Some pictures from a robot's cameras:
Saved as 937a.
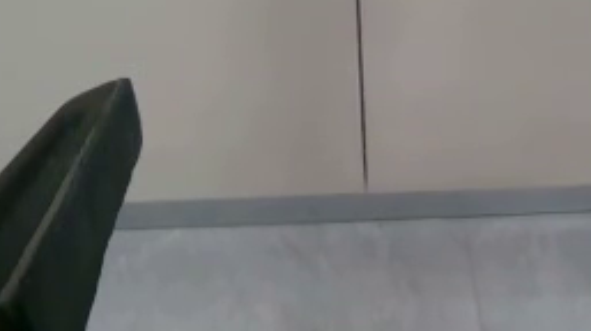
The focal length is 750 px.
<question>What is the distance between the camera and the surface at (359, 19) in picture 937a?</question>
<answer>27.3 inches</answer>
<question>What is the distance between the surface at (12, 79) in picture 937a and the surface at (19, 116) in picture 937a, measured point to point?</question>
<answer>2.0 inches</answer>
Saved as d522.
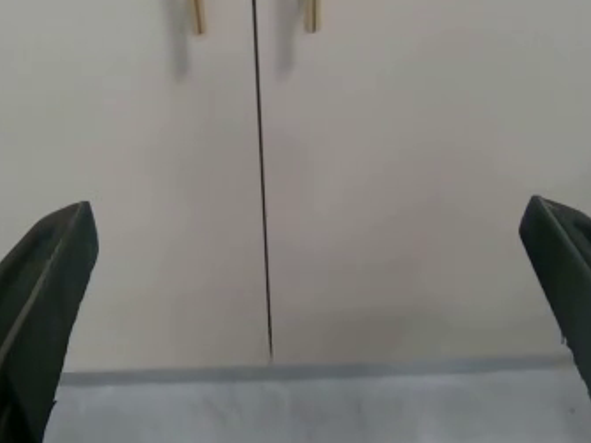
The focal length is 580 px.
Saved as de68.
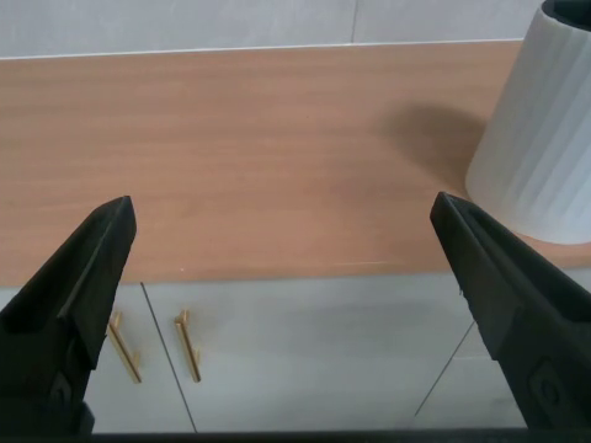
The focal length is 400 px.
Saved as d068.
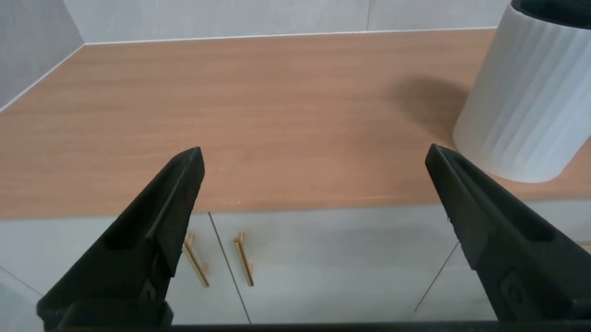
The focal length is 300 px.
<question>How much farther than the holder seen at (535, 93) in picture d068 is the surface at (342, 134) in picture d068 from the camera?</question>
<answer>6.1 inches</answer>
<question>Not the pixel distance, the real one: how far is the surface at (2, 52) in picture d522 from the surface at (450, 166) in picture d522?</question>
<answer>15.6 inches</answer>
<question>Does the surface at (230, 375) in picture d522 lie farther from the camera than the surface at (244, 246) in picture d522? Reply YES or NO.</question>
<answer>YES</answer>
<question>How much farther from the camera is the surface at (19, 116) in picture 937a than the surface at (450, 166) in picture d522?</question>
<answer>9.6 inches</answer>
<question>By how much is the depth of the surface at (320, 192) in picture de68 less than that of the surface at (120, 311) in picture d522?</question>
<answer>6.7 inches</answer>
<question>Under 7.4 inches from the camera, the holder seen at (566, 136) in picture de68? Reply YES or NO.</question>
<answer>NO</answer>
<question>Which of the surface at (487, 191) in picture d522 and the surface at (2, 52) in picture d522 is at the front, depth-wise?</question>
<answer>the surface at (2, 52) in picture d522</answer>
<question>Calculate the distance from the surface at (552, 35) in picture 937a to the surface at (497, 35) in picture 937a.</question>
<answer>2.1 inches</answer>
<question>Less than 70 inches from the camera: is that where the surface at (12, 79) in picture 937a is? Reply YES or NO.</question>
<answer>YES</answer>
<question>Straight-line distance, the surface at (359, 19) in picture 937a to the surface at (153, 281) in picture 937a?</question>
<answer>17.9 inches</answer>
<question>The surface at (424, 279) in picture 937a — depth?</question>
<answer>36.3 inches</answer>
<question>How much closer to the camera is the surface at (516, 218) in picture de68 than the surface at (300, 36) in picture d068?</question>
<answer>15.2 inches</answer>
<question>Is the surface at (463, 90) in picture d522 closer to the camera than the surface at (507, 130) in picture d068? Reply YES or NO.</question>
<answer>NO</answer>
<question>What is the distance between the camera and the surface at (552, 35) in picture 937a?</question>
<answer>27.5 inches</answer>
